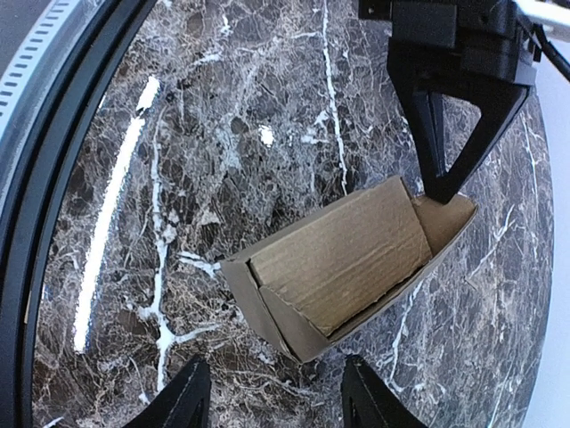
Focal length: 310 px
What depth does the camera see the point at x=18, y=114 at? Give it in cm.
It's roughly 20.0cm from the lens.
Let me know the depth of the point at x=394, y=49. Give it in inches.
About 4.8in.
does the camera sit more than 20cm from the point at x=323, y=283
No.
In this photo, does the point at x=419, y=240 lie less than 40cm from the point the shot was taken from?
Yes.
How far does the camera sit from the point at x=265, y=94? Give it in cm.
The point at x=265, y=94 sits about 27.3cm away.
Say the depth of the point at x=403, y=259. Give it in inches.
6.3in from the camera.
